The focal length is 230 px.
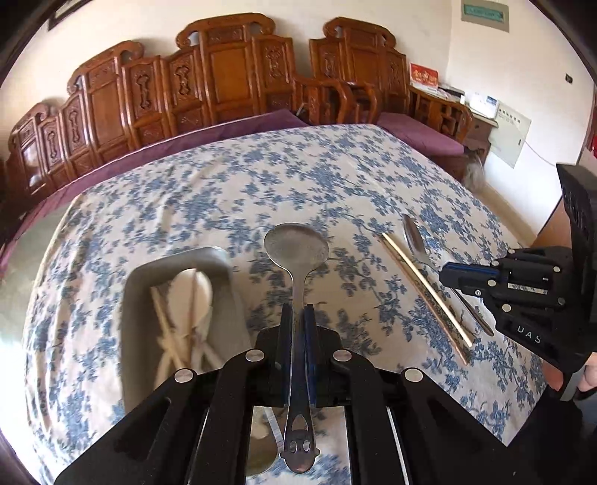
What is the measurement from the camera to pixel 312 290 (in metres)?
0.25

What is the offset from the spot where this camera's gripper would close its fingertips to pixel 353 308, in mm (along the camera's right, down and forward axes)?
(60, 24, 107)

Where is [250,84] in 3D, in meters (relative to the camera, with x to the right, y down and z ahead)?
(-0.247, -0.878, 0.934)

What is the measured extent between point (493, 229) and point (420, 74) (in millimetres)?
1515

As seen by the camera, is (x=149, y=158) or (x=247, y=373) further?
(x=149, y=158)

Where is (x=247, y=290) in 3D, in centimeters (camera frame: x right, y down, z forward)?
(-5.7, 4.1, 25.1)

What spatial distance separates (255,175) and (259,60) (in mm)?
978

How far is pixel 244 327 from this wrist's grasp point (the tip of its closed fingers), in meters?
0.11

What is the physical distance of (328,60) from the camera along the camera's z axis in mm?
956

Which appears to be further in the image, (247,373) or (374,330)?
(374,330)

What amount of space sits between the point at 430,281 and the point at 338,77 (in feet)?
4.30

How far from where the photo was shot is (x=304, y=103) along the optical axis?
3.130ft

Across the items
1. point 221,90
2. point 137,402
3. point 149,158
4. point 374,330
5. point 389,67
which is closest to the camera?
point 137,402

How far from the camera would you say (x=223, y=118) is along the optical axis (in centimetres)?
99.8

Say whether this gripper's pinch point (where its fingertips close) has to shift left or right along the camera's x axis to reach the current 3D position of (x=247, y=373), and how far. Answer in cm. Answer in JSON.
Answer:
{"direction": "left", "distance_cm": 1.7}

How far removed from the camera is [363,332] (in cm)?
21.8

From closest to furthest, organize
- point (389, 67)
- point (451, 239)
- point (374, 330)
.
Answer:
point (374, 330)
point (451, 239)
point (389, 67)

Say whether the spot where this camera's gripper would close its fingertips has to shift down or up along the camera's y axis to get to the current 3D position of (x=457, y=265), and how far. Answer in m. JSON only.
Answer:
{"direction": "up", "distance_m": 0.025}

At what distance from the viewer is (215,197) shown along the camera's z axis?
0.37 metres

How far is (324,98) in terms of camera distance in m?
0.76

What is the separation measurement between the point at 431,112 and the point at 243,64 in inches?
44.01

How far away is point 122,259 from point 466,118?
4.924 ft

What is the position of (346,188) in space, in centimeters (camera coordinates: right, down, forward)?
(8.2, -11.2, 37.8)

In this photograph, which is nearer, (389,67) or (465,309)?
(465,309)

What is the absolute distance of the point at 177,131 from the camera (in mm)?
948

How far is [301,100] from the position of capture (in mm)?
976

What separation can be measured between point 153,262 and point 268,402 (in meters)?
0.21
